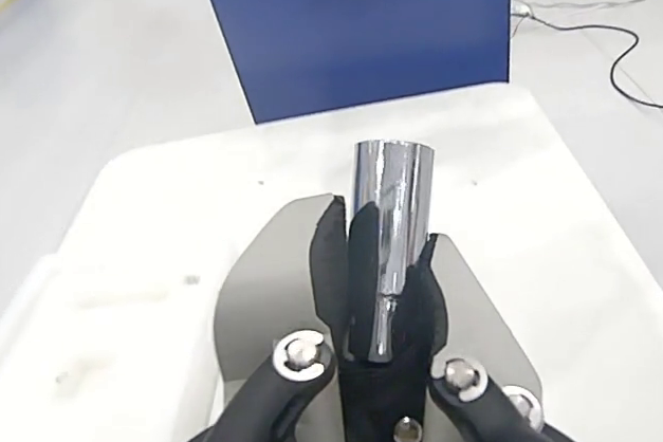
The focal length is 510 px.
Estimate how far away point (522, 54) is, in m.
2.072
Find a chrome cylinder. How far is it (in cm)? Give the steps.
Pixel: (390, 191)
Endpoints: (377, 362), (396, 141)
Span in the image = sqrt((396 - 377)^2 + (362 - 141)^2) = 222 px
Actual span ≈ 5.3 cm
Distance = focal length * actual span / span in the image = 510 * 5.3 / 222 = 12.2 cm
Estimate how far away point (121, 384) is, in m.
0.389
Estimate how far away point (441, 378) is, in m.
0.088
